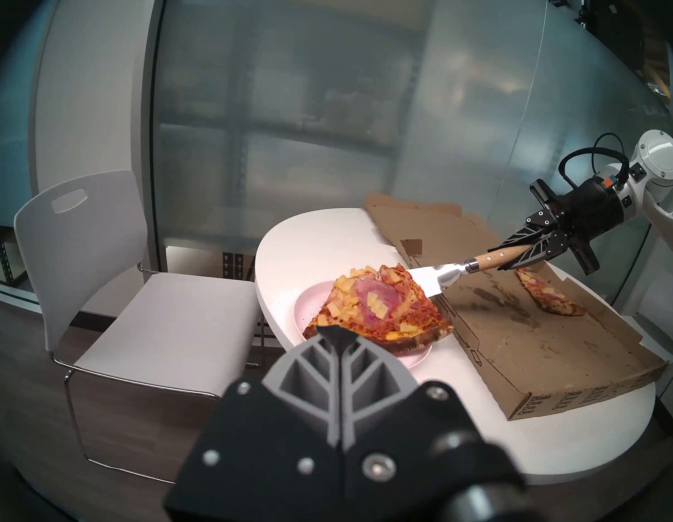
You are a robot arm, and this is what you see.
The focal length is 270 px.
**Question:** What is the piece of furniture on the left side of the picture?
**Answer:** It's a light-coloured chair with metal legs.

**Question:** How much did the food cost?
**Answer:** Can't tell from the photo.

**Question:** What's the distance to the smaller slice at x=548, y=296 from the camera position? Answer in cm. Return JSON.
**Answer:** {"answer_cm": 52.7}

**Question:** Looking at this photo, what's the depth of point x=315, y=76? Answer in cm. Return JSON.
**Answer:** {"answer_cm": 84.4}

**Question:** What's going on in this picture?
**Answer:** A robot arm holds a wooden-handled server at a slice of pizza on a pink plate, with an open cardboard box beside it on a white table and a chair nearby.

**Question:** What depth does the camera see point x=342, y=268 at? Answer in cm. Return JSON.
**Answer:** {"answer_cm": 51.3}

**Question:** How far is point x=351, y=256 beyond the plate at x=310, y=304 as seen from the camera? Answer in cm. Return JSON.
**Answer:** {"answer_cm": 18.0}

